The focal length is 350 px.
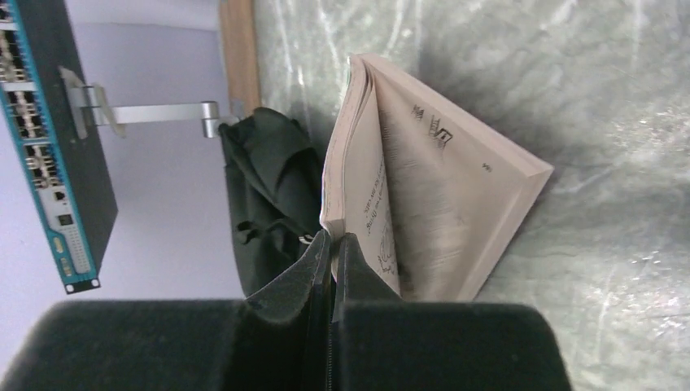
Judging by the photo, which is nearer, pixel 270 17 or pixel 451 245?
pixel 451 245

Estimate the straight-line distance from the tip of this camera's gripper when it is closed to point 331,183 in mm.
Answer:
23

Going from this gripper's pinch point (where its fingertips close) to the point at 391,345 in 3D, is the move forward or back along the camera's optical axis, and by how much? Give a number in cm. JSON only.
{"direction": "back", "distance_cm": 11.9}

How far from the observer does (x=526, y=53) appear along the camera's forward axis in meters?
0.160

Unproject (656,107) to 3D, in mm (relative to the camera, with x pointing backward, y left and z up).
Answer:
(-121, -106, 30)

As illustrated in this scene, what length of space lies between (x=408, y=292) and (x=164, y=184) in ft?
2.613

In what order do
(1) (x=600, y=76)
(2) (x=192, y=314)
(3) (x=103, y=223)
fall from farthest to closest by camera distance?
1. (3) (x=103, y=223)
2. (1) (x=600, y=76)
3. (2) (x=192, y=314)

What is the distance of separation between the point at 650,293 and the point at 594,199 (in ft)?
0.130

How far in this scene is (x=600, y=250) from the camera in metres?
0.146

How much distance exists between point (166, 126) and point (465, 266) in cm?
85.2

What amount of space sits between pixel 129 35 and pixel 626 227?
99.2cm

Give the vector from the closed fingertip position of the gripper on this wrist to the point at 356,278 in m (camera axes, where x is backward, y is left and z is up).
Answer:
(0.058, -0.007, -0.003)

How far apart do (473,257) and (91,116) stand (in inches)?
25.28

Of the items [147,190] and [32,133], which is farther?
[147,190]

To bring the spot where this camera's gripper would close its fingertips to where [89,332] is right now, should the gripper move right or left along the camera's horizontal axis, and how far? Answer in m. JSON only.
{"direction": "left", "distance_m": 0.018}

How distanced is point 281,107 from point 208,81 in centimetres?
50.2

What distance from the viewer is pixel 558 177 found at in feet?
0.514

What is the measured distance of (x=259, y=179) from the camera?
0.367 m

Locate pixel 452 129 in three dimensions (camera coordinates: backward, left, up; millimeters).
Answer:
(-164, -47, 30)

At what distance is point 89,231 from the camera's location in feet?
1.725

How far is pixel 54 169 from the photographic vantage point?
46.4cm

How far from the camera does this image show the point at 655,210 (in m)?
0.127

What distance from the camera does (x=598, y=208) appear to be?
5.67 inches

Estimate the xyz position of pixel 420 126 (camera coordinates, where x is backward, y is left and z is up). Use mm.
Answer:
(-177, -35, 34)

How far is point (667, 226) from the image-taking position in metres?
0.124

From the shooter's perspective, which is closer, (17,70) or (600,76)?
(600,76)

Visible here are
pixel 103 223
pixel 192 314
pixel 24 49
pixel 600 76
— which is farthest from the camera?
pixel 103 223
